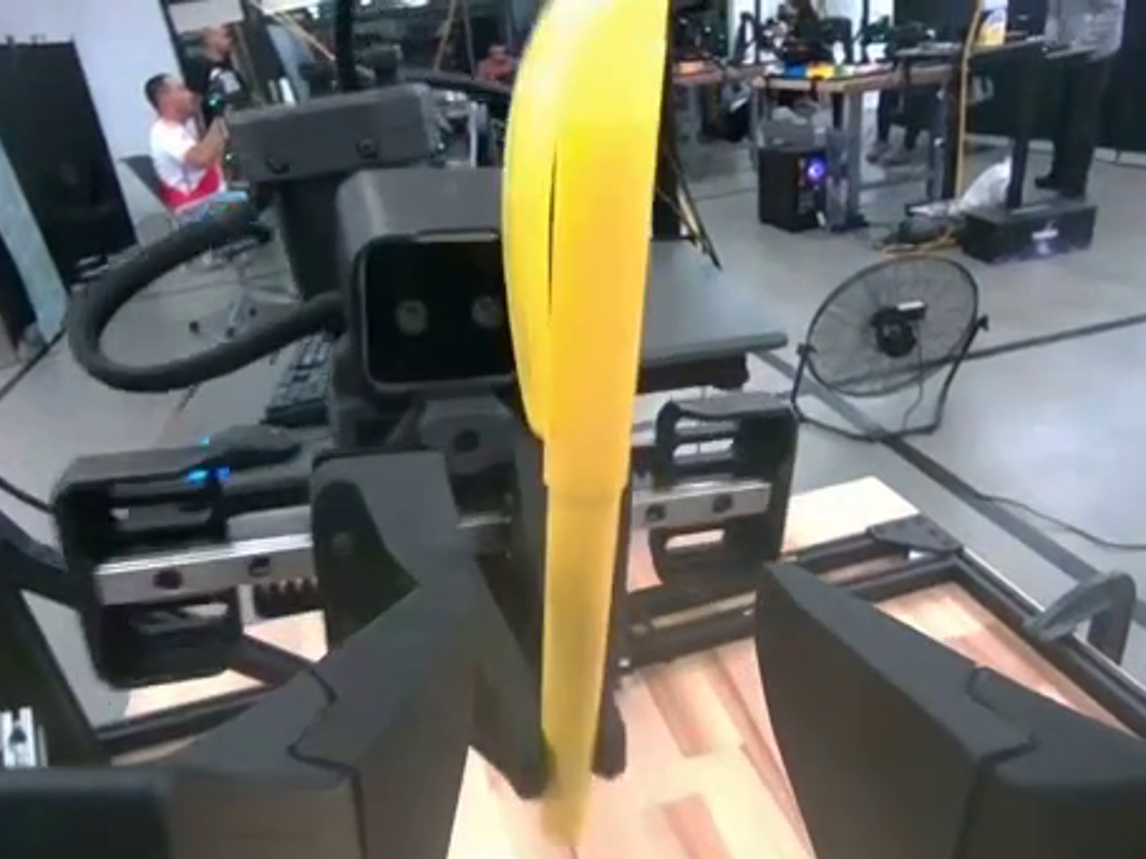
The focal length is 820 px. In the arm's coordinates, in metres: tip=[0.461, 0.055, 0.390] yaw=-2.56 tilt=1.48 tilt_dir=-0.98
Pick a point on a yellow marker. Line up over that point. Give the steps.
Yellow marker: at (588, 96)
Going straight down, the gripper lands at: (623, 597)
Offset right in the picture ≈ 0.002 m
Offset up in the picture ≈ 0.003 m
Picture right, in the arm's axes = (cos(yaw), sin(yaw)) = (cos(-2.56), sin(-2.56)) = (-0.836, -0.549)
Picture up, in the arm's axes = (-sin(yaw), cos(yaw)) = (0.549, -0.836)
Move = offset right · picture right + offset up · picture up = 0.002 · (-0.836, -0.549) + 0.003 · (0.549, -0.836) = (0.000, -0.004) m
Goal = tip + move = (0.461, 0.055) + (0.000, -0.004) = (0.461, 0.051) m
Length of the move = √(0.000² + (-0.004)²) = 0.004 m
Lined up already (within 0.02 m)? 0.004 < 0.02, so yes
